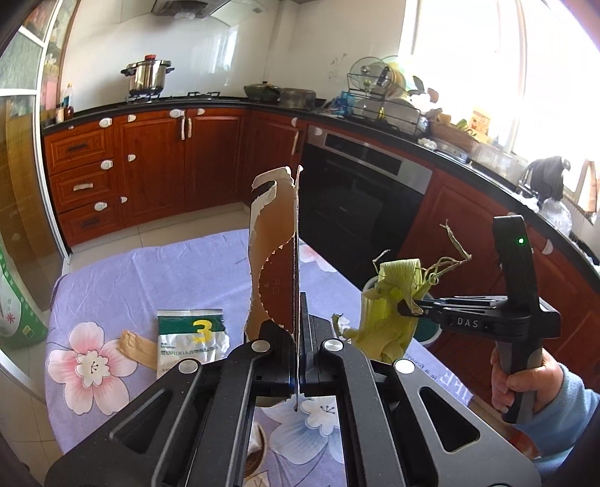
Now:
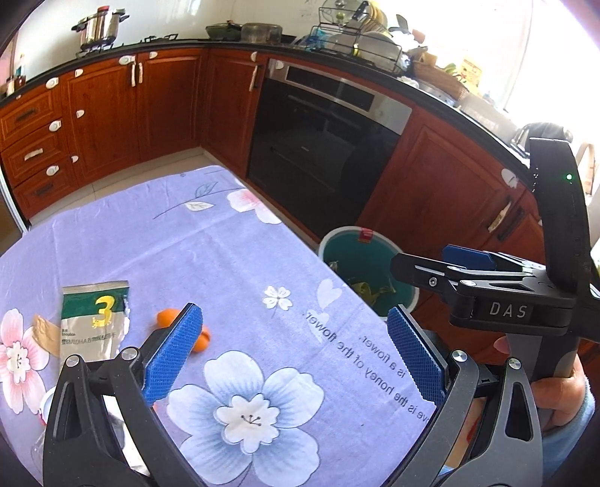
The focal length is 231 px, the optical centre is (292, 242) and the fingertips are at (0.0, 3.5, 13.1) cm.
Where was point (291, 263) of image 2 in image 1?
[348, 300]
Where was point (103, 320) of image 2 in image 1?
[203, 338]
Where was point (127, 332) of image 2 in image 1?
[228, 346]
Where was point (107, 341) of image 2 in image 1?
[210, 353]
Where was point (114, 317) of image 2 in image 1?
[215, 335]
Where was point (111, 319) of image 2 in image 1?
[212, 337]
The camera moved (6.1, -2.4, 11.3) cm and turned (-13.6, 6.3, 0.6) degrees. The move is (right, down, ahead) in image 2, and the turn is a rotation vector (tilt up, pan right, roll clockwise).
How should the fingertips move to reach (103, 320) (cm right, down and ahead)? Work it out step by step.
Same point in image 1: (203, 338)
Lens distortion: too large to triangulate
Depth ≈ 18.8 cm
Right of the camera ≈ -21.9 cm
Down from the camera ≈ 9.0 cm
Offset = (right, down, depth) − fingertips = (-21.9, 9.0, 18.8) − (0.0, 3.5, 13.1) = (-21.9, 5.5, 5.7) cm
Between the fingers? no
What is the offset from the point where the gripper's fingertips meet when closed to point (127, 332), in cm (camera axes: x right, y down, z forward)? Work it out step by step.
Same point in image 1: (228, 346)
Lens distortion: too large to triangulate
Depth ≈ 19.2 cm
Right of the camera ≈ -18.3 cm
Down from the camera ≈ 9.9 cm
Offset = (right, down, depth) − fingertips = (-18.3, 9.9, 19.2) − (0.0, 3.5, 13.1) = (-18.3, 6.4, 6.1) cm
Between the fingers? no
